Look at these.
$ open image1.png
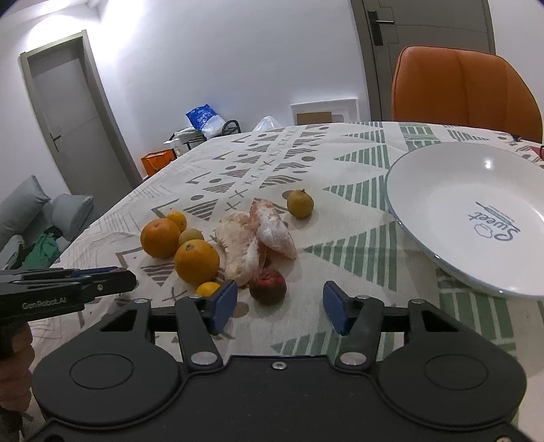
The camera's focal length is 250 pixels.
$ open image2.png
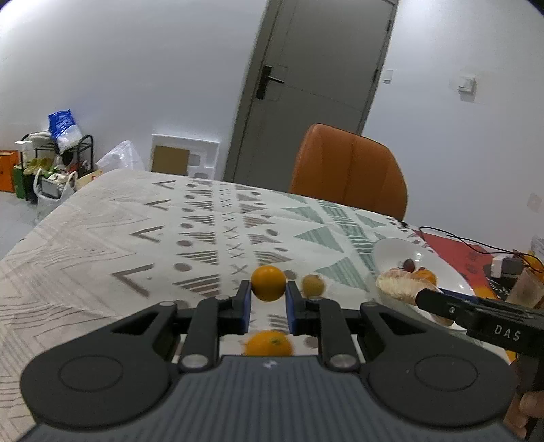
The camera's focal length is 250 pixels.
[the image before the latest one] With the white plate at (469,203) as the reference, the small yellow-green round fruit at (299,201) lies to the left in the picture.
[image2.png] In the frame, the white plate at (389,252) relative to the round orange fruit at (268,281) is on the right.
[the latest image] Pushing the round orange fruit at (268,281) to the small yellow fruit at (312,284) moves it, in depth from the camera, farther
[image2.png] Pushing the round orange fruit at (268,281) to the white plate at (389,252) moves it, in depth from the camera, farther
